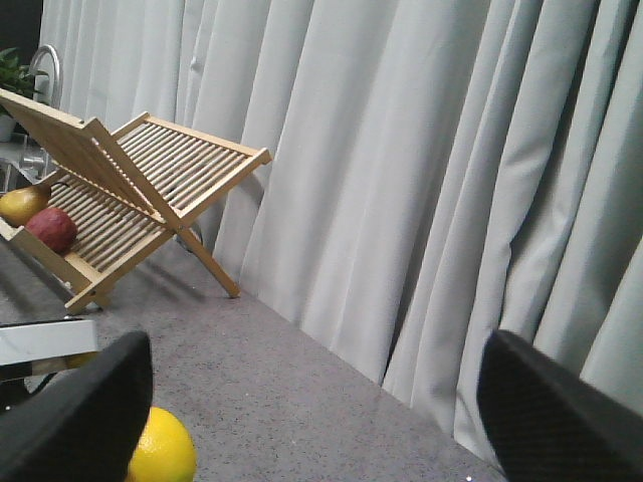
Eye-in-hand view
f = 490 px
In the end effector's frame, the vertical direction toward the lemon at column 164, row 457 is down.
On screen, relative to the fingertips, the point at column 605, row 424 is lower.
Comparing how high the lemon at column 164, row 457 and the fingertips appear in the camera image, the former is lower.
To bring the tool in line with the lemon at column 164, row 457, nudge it left.
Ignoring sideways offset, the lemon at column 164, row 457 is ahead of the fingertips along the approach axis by 7.1 in.
